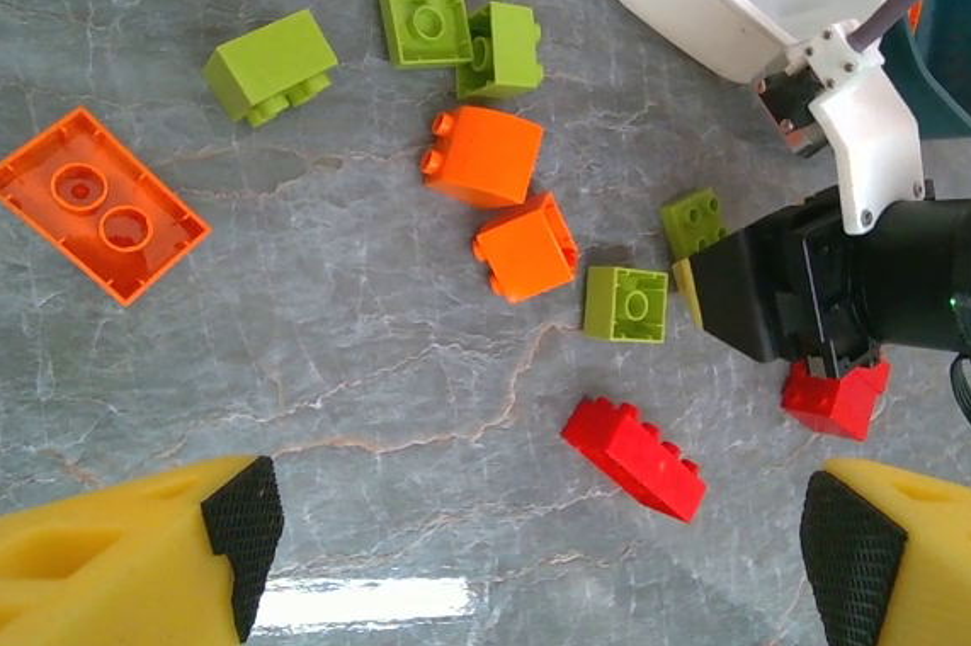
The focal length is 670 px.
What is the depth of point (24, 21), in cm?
19.4
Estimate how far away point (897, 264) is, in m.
0.240
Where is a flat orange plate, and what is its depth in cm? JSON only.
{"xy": [99, 204], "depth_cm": 18.5}
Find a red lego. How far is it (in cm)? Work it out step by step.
Position in the image: (635, 458)
Edges: (577, 405), (699, 508)
Size in pixels = sqrt((699 - 577)**2 + (508 - 405)**2) = 160 px
Physical size ~ 7.2 cm
Depth = focal length * physical size / size in pixels = 670 * 7.2 / 160 = 30.1 cm
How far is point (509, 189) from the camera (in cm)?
25.1
